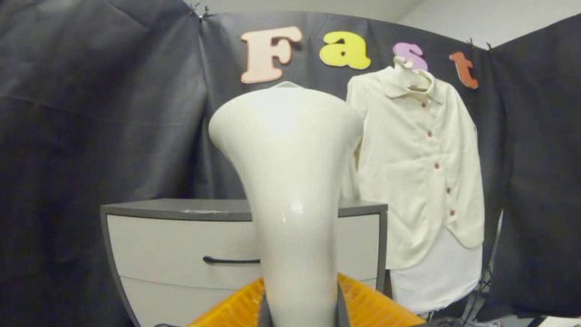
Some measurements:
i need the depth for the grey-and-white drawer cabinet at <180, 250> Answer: Around 34.8 centimeters.
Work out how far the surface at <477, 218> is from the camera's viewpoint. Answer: Estimated at 52.7 centimeters.
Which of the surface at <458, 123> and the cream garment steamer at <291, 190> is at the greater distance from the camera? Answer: The surface at <458, 123> is further.
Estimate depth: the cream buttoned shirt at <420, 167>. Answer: Estimated at 55.6 centimeters.
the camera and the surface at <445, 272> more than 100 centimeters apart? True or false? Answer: False.
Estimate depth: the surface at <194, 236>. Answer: It's about 35.3 centimeters away.
